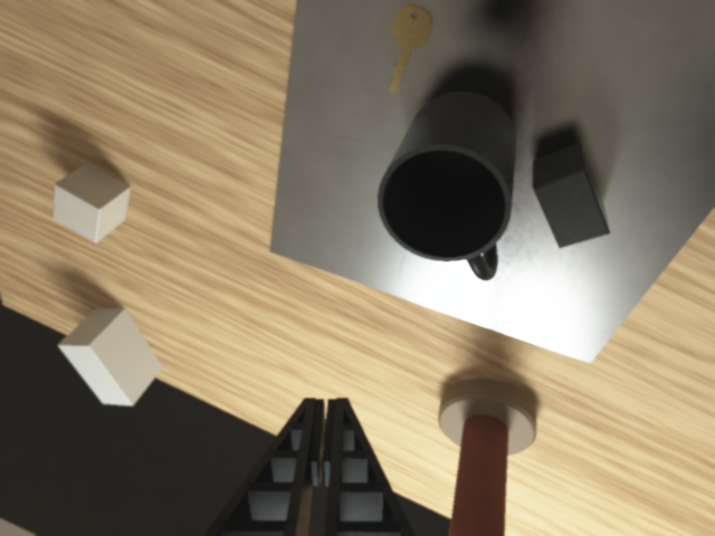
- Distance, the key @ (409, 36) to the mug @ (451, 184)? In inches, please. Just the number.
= 3.9
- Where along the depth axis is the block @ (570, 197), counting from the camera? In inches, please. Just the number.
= 11.3
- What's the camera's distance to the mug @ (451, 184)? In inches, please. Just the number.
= 13.5
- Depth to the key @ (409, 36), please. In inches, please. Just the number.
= 11.6
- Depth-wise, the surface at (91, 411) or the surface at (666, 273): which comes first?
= surface at (666, 273)
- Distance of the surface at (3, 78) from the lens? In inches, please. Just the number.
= 15.8
